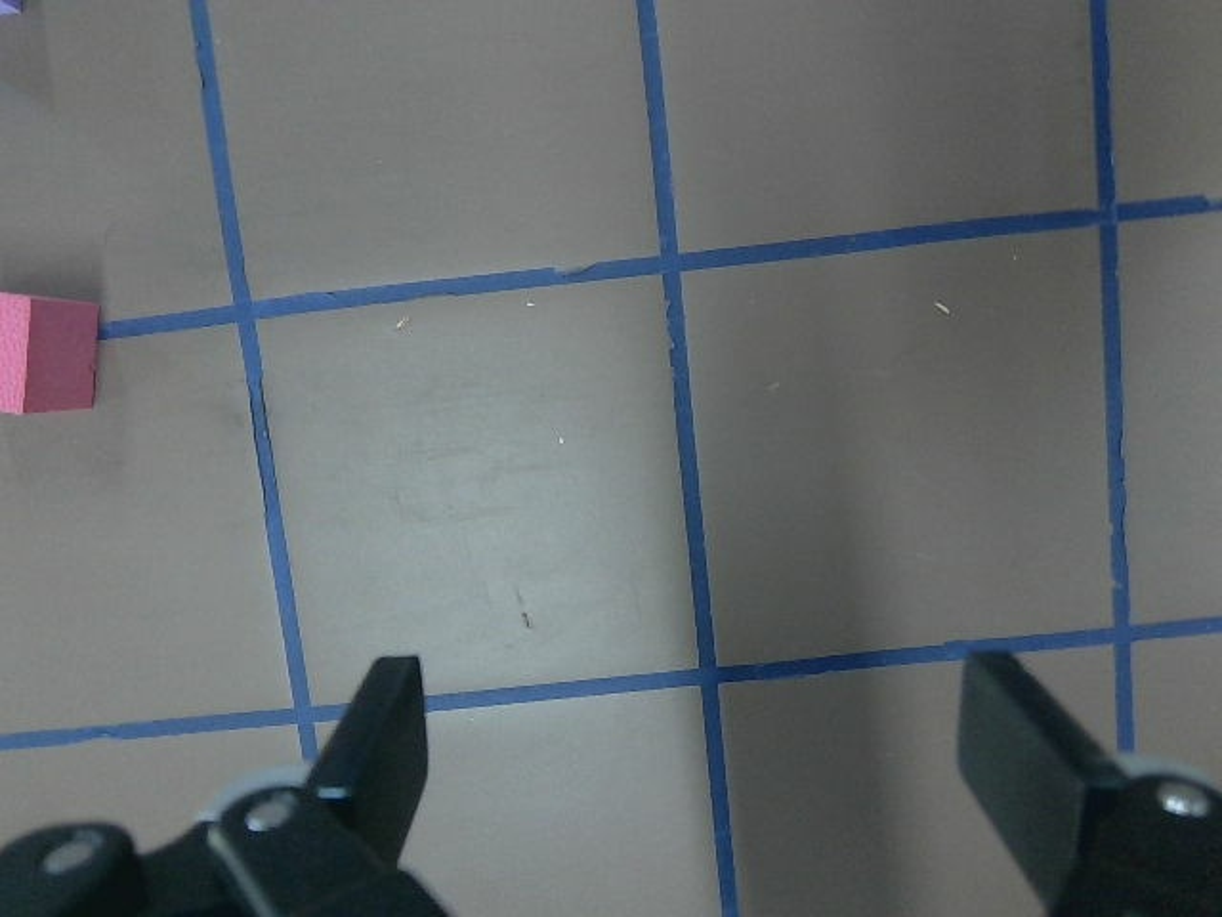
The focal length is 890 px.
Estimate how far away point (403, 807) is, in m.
0.131
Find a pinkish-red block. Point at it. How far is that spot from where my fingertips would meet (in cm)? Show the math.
Where the fingertips would meet: at (690, 671), depth ≈ 15.9 cm
Pinkish-red block: at (48, 335), depth ≈ 46.2 cm
Forward = object depth - fingertip depth = 46.2 - 15.9 = 30.3 cm
Right of the fingertips ≈ -31.2 cm
Down from the fingertips ≈ -10.1 cm
Straight-line distance = √(forward² + right² + down²) = √(30.3² + (-31.2)² + (-10.1)²) = 44.6 cm
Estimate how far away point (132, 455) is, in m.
0.514
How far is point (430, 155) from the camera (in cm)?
49.0
